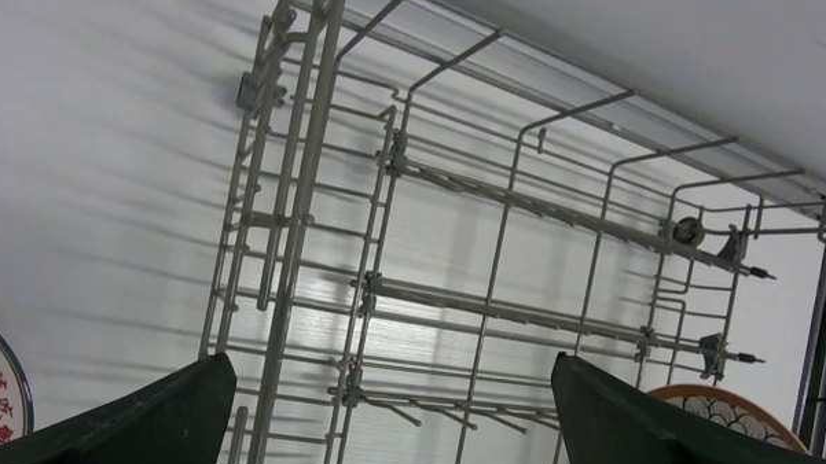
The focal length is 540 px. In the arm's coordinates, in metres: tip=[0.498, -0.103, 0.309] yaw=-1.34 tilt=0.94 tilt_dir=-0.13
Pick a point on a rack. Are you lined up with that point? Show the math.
Rack: pixel (362, 341)
Spot straight below the gripper: (236, 317)
Error right in the picture: about 0.100 m
Error up in the picture: about -0.022 m
Picture right, in the arm's axes = (cos(yaw), sin(yaw)) = (cos(-1.34), sin(-1.34)) = (0.229, -0.973)
Picture up, in the arm's axes = (-sin(yaw), cos(yaw)) = (0.973, 0.229)
Move = error right * picture right + error up * picture up = 0.100 * (0.229, -0.973) + (-0.022) * (0.973, 0.229) = (0.001, -0.102) m
New position = tip + move = (0.498, -0.103) + (0.001, -0.102) = (0.499, -0.205) m
Distance to move = sqrt(0.001^2 + (-0.102)^2) = 0.102 m
Lined up (within 0.02 m)? 0.102 >= 0.02, so no
